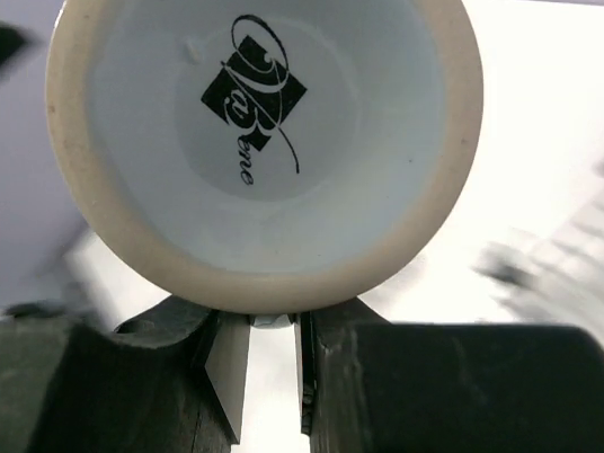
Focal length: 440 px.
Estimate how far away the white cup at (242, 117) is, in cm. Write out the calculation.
Physical size ≈ 6.9 cm
Opposite edges: (49, 117), (480, 117)
Size in the image = 480 - 49 = 431 px
Depth = focal length · physical size / size in the image = 440 · 6.9 / 431 = 7.0 cm
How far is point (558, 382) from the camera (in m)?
0.031
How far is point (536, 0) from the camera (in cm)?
57.9
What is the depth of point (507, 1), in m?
0.607
